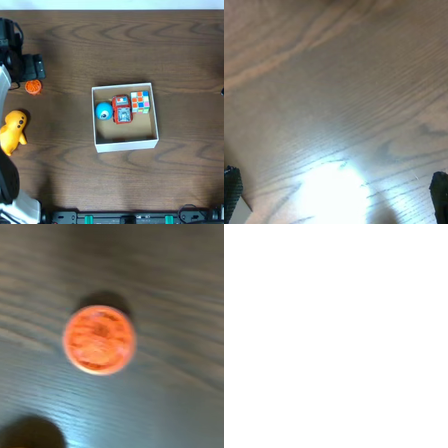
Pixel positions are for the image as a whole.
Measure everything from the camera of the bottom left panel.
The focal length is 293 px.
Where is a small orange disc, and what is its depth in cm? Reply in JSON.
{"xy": [99, 339], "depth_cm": 21.8}
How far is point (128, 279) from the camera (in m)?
0.24
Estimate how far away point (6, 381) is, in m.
0.25
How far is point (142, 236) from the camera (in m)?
0.24
